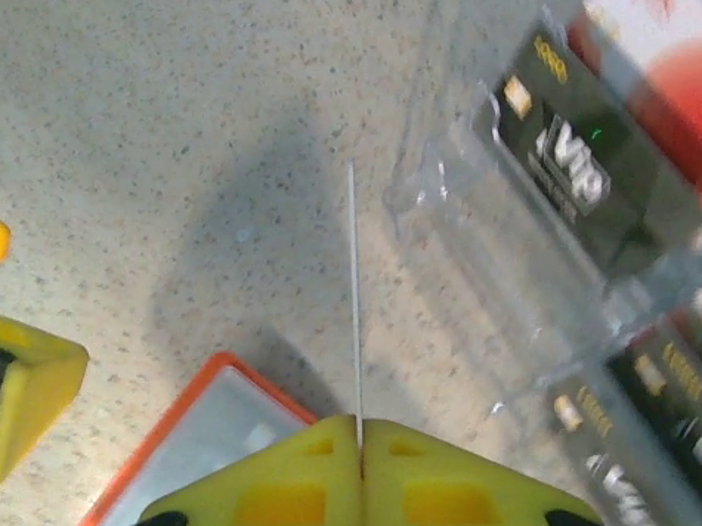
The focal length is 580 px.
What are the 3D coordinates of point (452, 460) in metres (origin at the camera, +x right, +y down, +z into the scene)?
(0.013, 0.026, 0.077)

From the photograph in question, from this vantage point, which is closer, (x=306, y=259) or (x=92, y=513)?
(x=92, y=513)

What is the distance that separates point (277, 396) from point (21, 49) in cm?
28.9

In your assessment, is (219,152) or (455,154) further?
(219,152)

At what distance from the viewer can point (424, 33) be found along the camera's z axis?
1.002ft

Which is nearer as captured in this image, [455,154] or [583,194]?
[583,194]

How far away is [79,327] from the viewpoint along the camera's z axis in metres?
0.30

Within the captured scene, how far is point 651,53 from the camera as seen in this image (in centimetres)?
17.6

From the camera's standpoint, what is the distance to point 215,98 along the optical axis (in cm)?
32.1

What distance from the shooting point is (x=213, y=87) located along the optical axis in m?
0.32

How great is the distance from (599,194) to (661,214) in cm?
2.2

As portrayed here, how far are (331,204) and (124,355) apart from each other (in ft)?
0.42

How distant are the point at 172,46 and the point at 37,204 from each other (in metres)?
0.12

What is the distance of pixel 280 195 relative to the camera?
11.66 inches

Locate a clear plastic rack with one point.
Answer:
[473,222]

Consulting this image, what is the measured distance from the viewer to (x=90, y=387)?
0.29 metres

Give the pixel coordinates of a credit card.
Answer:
(355, 287)

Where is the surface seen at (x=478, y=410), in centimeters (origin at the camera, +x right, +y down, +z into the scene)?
(5.4, 6.2, 24.9)

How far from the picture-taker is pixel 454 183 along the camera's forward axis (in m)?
0.28
